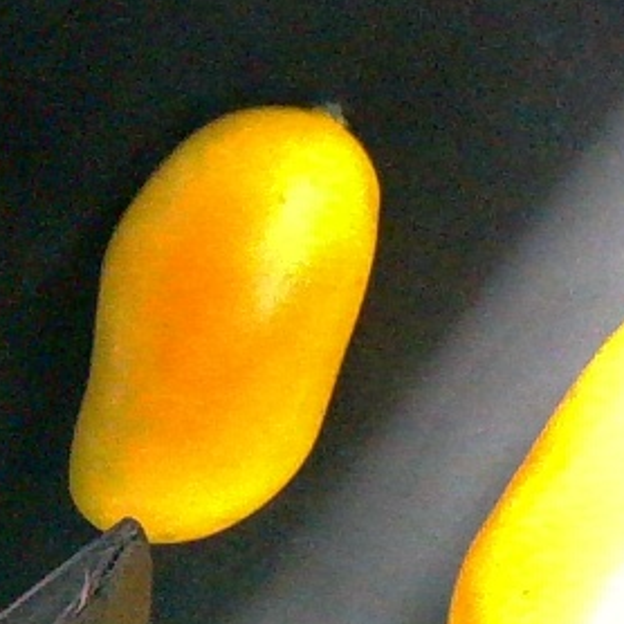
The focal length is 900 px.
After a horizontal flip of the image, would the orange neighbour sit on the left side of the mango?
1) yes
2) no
2
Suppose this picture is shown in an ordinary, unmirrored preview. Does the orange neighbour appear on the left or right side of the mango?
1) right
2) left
2
